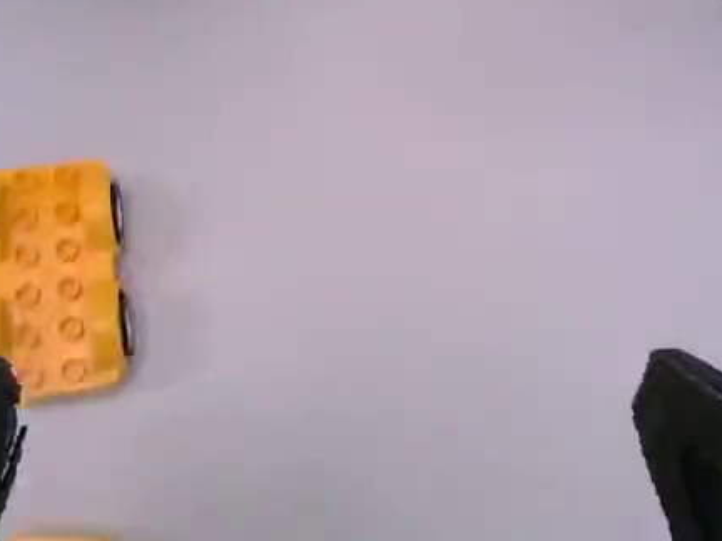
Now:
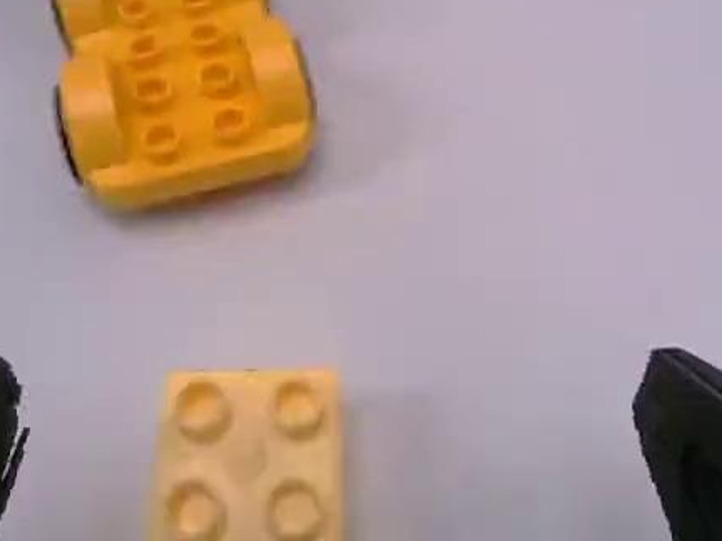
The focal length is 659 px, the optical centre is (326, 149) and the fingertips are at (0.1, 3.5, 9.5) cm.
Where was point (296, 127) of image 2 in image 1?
[111, 372]
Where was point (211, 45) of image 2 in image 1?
[70, 297]
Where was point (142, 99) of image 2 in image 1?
[21, 337]
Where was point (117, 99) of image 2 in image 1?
[2, 340]
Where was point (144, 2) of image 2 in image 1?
[30, 245]
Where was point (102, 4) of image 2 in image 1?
[0, 245]
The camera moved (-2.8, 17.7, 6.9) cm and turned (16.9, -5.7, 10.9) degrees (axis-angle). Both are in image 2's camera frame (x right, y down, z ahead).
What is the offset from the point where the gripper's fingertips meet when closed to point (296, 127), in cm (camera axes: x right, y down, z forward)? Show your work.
In image 1: (111, 372)
Lens distortion: small
Without the rotation = (111, 372) rotated by (-16.9, 5.7, -10.9) degrees = (224, 648)
Shift in y = 648 - 127 = 521 px
Pixels from centre = 648 - 149 = 499 px
Depth = (focal length * move down - pixels from centre * move ahead) / shift = (659 * 17.7 - 499 * 6.9) / 521 = (11664.3 - 3443.1) / 521 = 8221.2 / 521 = 15.8 cm
Right of the camera = (x - centre x) * depth / focal length = (296 - 326) * 15.8 / 659 = -0.7 cm
Down from the camera = (y - centre y) * depth / focal length = (127 - 149) * 15.8 / 659 = -0.5 cm
From the fingertips = (right, down, depth) - fingertips = (-0.7, -0.5, 15.8) - (0.1, 3.5, 9.5) = (-0.8, -4.0, 6.3) cm
Between the fingers? no
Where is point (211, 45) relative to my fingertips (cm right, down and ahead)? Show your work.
In image 1: (70, 297)
Lens distortion: small
Without the rotation = (70, 297) rotated by (-16.9, 5.7, -10.9) degrees = (170, 559)
Shift in y = 559 - 45 = 514 px
Pixels from centre = 559 - 149 = 410 px
Depth = (focal length * move down - pixels from centre * move ahead) / shift = (659 * 17.7 - 410 * 6.9) / 514 = (11664.3 - 2829) / 514 = 8835.3 / 514 = 17.2 cm
Right of the camera = (x - centre x) * depth / focal length = (211 - 326) * 17.2 / 659 = -3.0 cm
Down from the camera = (y - centre y) * depth / focal length = (45 - 149) * 17.2 / 659 = -2.7 cm
From the fingertips = (right, down, depth) - fingertips = (-3.0, -2.7, 17.2) - (0.1, 3.5, 9.5) = (-3.1, -6.2, 7.7) cm
Between the fingers? no
